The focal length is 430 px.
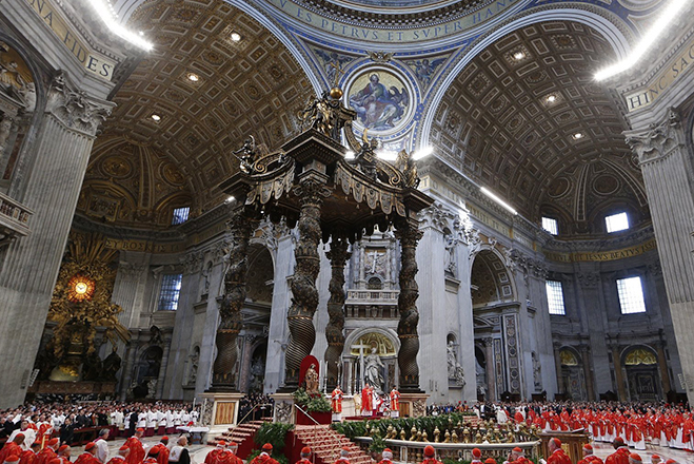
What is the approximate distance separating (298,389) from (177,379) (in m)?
16.7

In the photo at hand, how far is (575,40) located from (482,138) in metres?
6.26

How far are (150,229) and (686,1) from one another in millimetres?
27020

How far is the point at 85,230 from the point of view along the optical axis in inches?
1022

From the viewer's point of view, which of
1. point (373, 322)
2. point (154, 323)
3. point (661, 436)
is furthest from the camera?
point (154, 323)

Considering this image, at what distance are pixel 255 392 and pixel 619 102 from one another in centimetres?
1977

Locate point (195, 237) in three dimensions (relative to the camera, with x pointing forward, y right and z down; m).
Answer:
(25.25, -8.14, 0.44)

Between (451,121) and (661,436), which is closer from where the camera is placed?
(661,436)

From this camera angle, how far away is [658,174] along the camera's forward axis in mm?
12797

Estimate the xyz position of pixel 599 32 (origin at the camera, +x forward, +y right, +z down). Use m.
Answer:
(15.62, 9.65, -7.52)

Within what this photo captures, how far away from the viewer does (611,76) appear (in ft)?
46.1

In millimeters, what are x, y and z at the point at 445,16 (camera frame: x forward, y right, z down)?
(20978, 4953, -10321)

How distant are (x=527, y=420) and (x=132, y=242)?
2384 cm

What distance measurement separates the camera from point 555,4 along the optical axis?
17289 mm

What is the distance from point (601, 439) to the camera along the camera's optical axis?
11202 mm

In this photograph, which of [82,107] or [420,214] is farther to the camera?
[420,214]

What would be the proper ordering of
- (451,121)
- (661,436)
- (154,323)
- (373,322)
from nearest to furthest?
(661,436) < (373,322) < (451,121) < (154,323)

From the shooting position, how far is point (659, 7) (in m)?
13.2

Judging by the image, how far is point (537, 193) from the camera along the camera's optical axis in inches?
1035

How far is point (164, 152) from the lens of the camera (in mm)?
25895

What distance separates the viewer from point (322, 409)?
7778 mm

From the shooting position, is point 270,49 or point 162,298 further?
point 162,298

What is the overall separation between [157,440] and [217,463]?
320 inches
